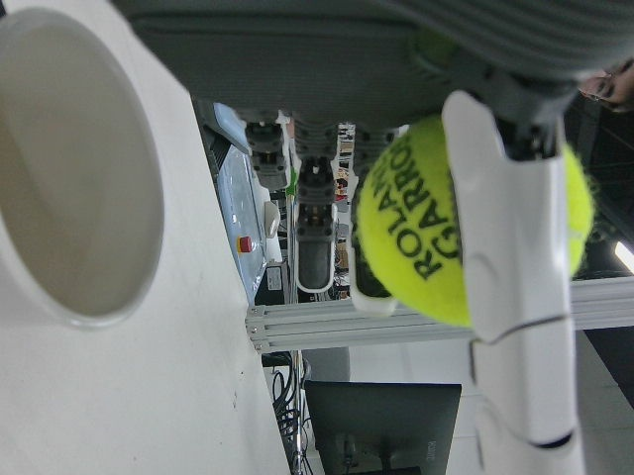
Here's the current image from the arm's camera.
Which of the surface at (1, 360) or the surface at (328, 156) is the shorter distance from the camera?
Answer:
surface at (328, 156)
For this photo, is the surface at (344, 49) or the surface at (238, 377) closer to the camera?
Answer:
surface at (344, 49)
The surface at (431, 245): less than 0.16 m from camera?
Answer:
yes
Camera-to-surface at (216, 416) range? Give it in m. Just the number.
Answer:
0.484
